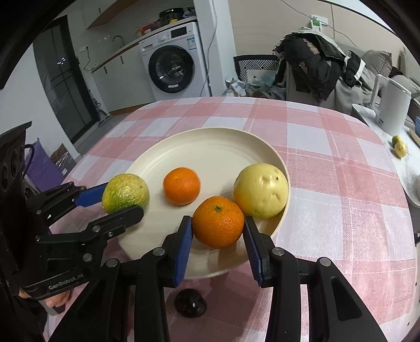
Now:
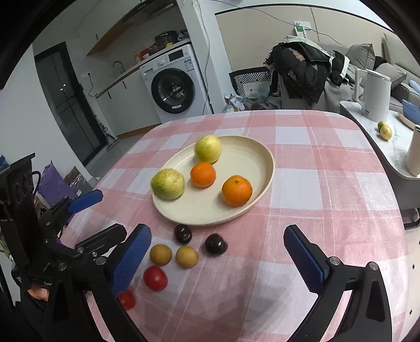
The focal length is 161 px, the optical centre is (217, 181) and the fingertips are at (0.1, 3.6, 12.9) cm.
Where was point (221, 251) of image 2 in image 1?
[197, 315]
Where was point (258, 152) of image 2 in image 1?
[263, 158]
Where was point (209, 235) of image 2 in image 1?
[181, 290]
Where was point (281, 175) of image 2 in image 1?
[294, 199]
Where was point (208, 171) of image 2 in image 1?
[189, 182]
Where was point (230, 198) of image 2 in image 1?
[208, 235]
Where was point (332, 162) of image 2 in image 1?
[356, 186]
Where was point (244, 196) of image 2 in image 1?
[232, 233]
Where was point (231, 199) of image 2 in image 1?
[210, 237]
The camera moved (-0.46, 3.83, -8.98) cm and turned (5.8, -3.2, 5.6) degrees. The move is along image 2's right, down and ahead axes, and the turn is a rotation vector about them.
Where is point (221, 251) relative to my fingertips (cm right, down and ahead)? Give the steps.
Match in image 1: (197, 315)
Lens distortion: too large to triangulate
Estimated depth ≈ 17.9 cm
Right of the camera ≈ 0.6 cm
Down from the camera ≈ 8.4 cm
Offset = (right, down, depth) - fingertips = (0.6, 8.4, 17.9) - (0.1, 3.6, 12.9) = (0.5, 4.8, 5.0) cm
Between the fingers? no
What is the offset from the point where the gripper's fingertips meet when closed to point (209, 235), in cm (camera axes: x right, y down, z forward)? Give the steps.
Match in image 1: (181, 290)
Lens distortion: too large to triangulate
Estimated depth ≈ 19.3 cm
Right of the camera ≈ -0.9 cm
Down from the camera ≈ 6.7 cm
Offset = (right, down, depth) - fingertips = (-0.9, 6.7, 19.3) - (0.1, 3.6, 12.9) = (-1.0, 3.1, 6.4) cm
Between the fingers? no
